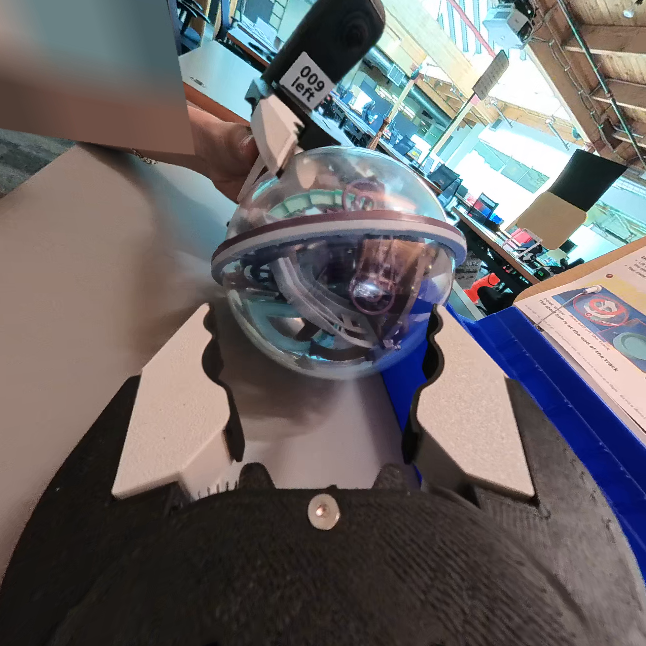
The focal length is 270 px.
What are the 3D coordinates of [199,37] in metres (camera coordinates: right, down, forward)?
(-1.328, -3.066, 2.911)

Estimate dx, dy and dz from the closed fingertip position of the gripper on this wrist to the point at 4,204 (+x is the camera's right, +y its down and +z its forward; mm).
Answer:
(-216, -66, 31)

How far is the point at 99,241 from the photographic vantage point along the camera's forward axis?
0.205 m

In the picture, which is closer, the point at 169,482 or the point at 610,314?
the point at 169,482

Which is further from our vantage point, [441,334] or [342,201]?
[342,201]

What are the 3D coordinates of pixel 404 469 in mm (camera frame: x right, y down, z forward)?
(66, 117, 217)

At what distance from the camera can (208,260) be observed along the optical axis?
0.843ft

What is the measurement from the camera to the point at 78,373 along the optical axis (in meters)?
0.144

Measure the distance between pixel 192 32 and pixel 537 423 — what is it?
4375mm

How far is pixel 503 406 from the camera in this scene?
7.5 cm

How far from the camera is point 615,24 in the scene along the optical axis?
3.775m

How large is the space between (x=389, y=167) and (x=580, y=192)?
2023 millimetres

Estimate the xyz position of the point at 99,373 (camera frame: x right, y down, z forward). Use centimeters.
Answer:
(-12.3, 2.8, 14.9)

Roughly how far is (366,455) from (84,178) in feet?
1.105

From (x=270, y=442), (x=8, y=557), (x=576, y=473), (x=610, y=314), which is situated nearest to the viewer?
(x=576, y=473)

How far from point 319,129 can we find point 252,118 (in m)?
0.074

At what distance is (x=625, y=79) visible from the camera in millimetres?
4465

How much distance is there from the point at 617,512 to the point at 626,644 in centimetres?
33.0

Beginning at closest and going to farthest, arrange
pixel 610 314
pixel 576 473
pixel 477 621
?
pixel 477 621
pixel 576 473
pixel 610 314

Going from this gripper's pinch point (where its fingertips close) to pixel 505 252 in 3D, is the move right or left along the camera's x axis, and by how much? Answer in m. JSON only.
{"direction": "right", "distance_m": 1.132}

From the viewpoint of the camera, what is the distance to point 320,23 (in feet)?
0.621

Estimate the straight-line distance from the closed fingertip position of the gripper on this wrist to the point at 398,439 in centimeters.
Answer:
15.7

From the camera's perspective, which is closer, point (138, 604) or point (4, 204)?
point (138, 604)

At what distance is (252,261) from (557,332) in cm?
38.7

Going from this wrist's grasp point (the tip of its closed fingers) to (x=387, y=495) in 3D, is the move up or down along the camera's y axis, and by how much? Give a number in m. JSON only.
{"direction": "down", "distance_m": 0.047}

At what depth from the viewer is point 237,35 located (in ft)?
6.738

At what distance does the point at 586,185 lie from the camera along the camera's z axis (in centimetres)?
145.6
